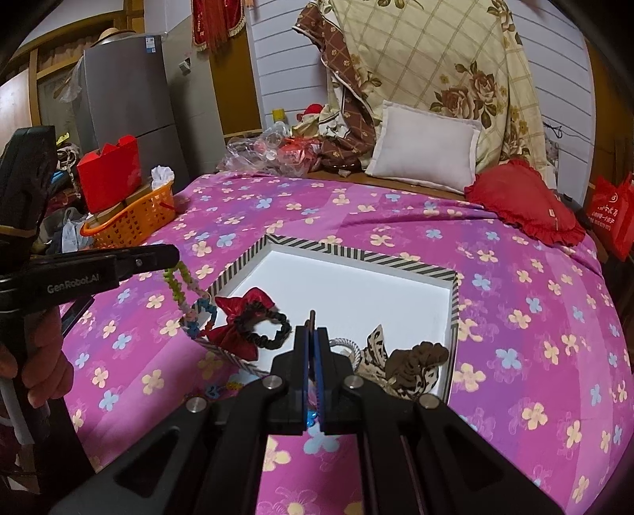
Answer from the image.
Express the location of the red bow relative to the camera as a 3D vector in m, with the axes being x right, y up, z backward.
(-0.100, -0.082, -0.283)
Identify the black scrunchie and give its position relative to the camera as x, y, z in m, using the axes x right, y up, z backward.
(-0.066, -0.050, -0.303)
